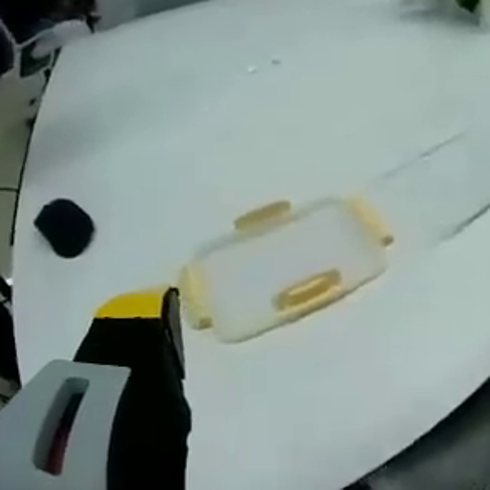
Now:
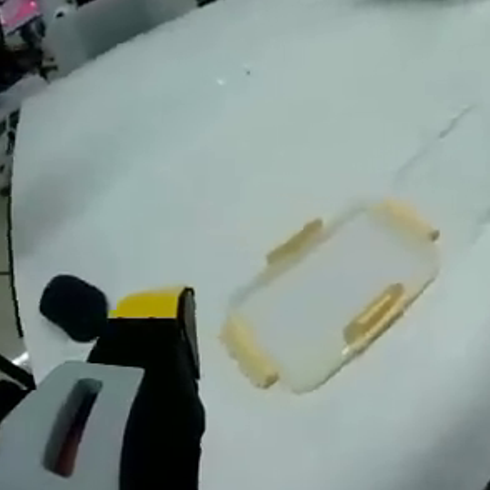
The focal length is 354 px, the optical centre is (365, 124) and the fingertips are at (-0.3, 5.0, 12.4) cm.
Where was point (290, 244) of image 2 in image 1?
[255, 214]
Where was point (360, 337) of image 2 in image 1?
[290, 307]
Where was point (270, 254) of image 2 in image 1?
[238, 220]
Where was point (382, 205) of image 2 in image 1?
[350, 204]
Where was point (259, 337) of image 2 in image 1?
[208, 288]
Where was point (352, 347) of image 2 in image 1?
[282, 314]
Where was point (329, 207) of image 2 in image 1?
[305, 194]
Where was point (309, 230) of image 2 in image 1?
[275, 208]
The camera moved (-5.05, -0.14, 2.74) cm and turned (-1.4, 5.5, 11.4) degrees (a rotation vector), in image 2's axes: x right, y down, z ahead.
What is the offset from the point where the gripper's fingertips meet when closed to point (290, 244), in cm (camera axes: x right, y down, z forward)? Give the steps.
In image 1: (255, 214)
Lens distortion: small
Corrected for the turn = (255, 214) rotated by (1.4, -5.5, -11.4) degrees = (238, 232)
Parallax in x = 238 − 290 = -52 px
Pixels from centre = 238 − 365 = -127 px
Depth = (focal length × move right − pixels from centre × move ahead) ÷ parallax = (354 × (-5.05) − (-127) × 2.74) ÷ (-52) = (-1787.7 − (-347.98)) ÷ (-52) = -1439.72 ÷ (-52) = 27.7 cm
Right of the camera ≈ -6.2 cm
Down from the camera ≈ 9.9 cm
From the fingertips = (right, down, depth) − fingertips = (-6.2, 9.9, 27.7) − (-0.3, 5.0, 12.4) = (-5.9, 4.9, 15.3) cm
Between the fingers? no
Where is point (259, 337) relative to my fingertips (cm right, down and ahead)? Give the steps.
In image 1: (208, 288)
Lens distortion: too large to triangulate
Depth by eye ≈ 24.1 cm
Right of the camera ≈ -8.6 cm
Down from the camera ≈ 17.3 cm
From the fingertips = (right, down, depth) − fingertips = (-8.6, 17.3, 24.1) − (-0.3, 5.0, 12.4) = (-8.3, 12.3, 11.7) cm
Between the fingers? no
